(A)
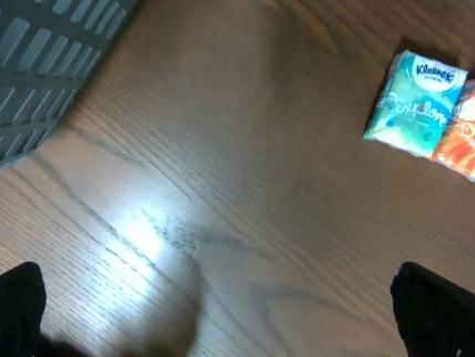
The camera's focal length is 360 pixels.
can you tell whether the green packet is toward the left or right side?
right
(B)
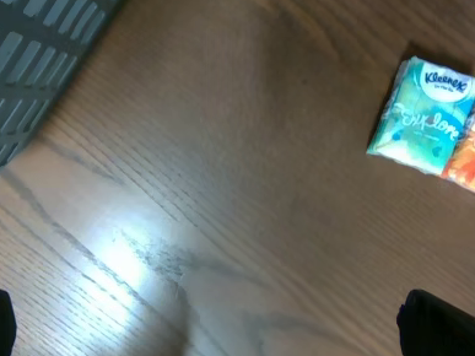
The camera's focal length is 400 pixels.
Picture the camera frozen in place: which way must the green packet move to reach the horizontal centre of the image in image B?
left
